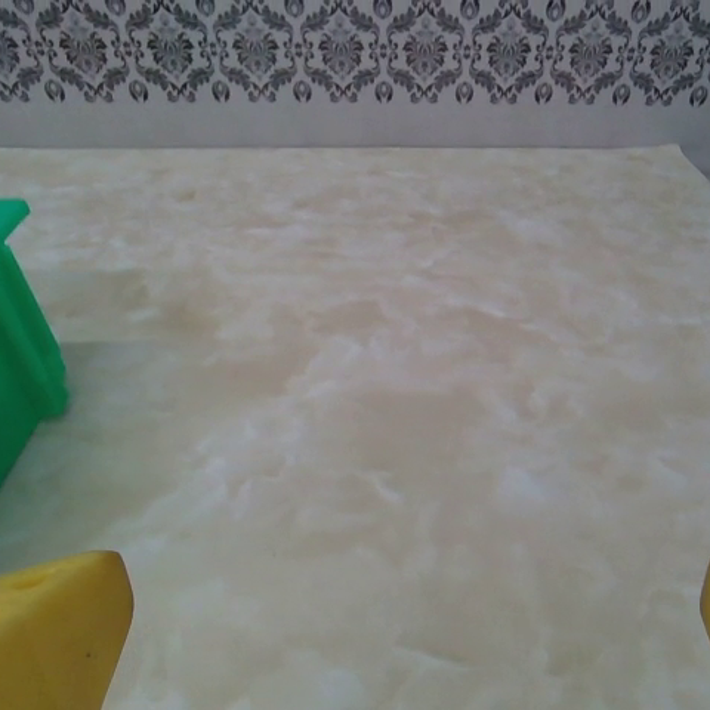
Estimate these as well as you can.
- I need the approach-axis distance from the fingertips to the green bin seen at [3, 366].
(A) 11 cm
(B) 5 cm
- A
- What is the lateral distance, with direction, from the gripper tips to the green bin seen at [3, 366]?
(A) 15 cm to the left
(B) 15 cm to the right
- A
